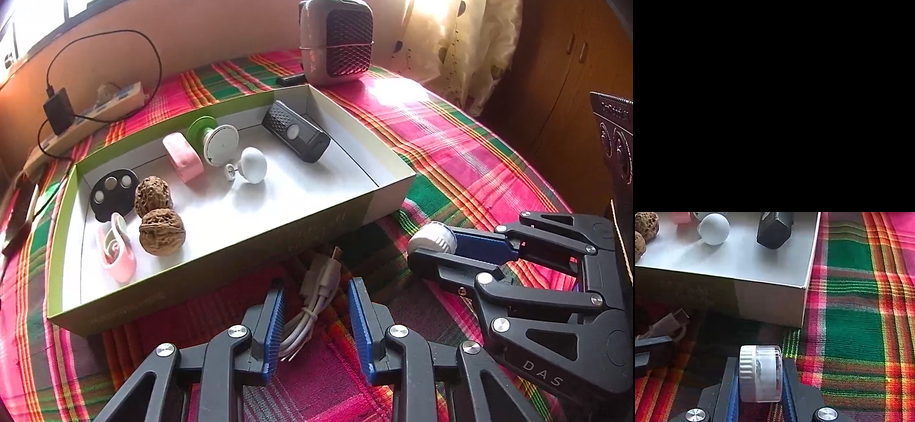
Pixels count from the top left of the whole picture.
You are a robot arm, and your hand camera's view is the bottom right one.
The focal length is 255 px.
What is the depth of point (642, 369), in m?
0.112
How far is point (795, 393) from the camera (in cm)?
9.1
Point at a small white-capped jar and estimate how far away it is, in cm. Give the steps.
Location: (760, 374)
Edges: (760, 402), (761, 345)
Span in pixels = √((761 − 760)² + (402 − 345)²) = 57 px
Real span ≈ 2.5 cm
Depth = focal length × real span / span in pixels = 255 × 2.5 / 57 = 11.2 cm
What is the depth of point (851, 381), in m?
0.125
